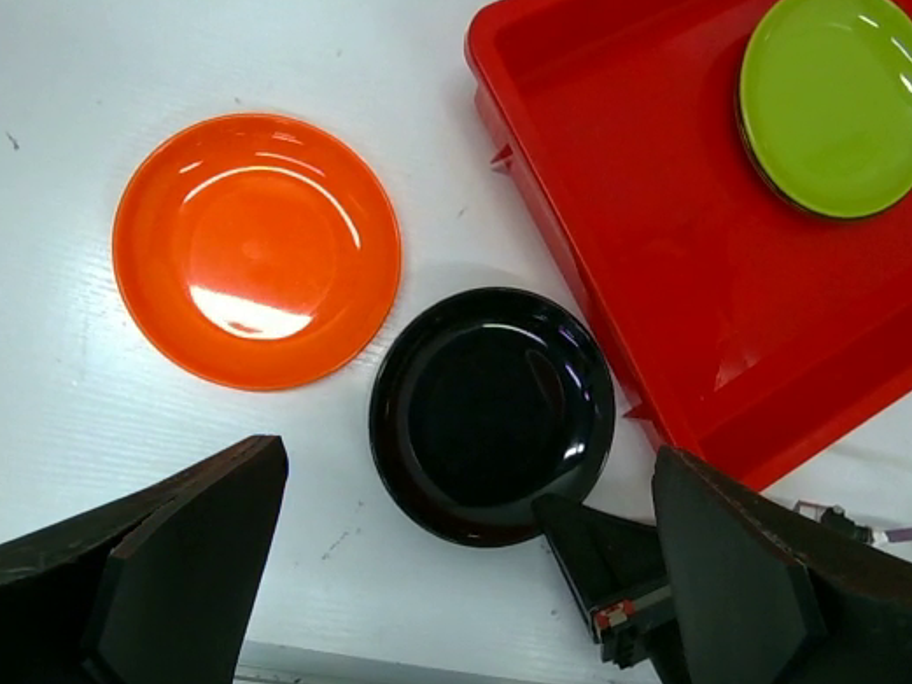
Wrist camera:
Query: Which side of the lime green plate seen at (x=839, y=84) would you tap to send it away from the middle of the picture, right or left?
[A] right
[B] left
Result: [B]
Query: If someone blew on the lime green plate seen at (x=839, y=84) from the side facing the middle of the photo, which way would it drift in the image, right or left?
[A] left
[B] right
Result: [B]
